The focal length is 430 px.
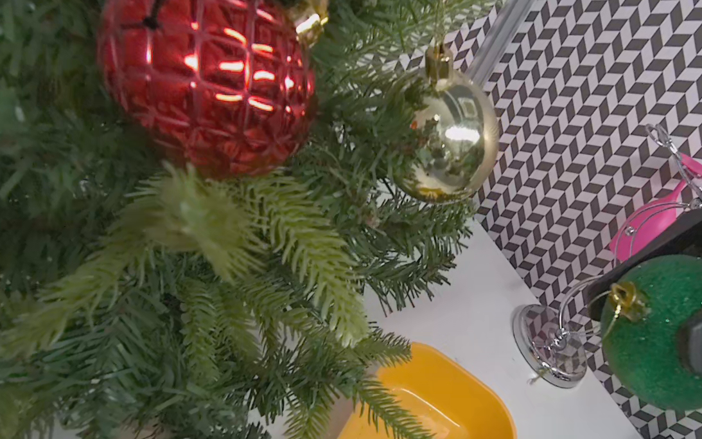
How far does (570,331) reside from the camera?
0.662 m

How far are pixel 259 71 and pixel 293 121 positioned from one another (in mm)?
17

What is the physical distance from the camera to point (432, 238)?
0.213 metres

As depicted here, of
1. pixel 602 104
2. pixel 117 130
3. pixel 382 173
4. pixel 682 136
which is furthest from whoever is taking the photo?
pixel 602 104

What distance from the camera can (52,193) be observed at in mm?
156

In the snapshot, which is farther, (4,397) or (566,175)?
(566,175)

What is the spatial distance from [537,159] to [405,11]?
68.2cm

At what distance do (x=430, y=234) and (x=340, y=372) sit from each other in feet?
0.272

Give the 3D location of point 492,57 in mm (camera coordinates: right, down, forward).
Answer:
(269, -281, 785)

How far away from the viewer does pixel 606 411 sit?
61.8 cm

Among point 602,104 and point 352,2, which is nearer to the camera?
point 352,2

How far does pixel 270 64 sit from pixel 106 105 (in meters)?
0.059

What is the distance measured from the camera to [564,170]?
726 mm

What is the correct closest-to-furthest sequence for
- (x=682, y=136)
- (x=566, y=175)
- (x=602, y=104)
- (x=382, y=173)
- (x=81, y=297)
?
1. (x=81, y=297)
2. (x=382, y=173)
3. (x=682, y=136)
4. (x=602, y=104)
5. (x=566, y=175)

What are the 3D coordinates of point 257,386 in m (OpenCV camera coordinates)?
(-0.041, 0.074, 0.213)

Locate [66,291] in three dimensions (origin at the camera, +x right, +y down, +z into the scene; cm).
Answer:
(-7.1, 1.9, 13.2)

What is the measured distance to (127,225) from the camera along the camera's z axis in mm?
145

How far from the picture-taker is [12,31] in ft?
0.479

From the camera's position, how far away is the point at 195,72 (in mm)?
125

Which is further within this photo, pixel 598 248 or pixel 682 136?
pixel 598 248

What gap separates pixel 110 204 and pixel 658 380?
19.3cm

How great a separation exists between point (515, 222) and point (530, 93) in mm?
229

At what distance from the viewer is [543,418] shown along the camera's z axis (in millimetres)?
551
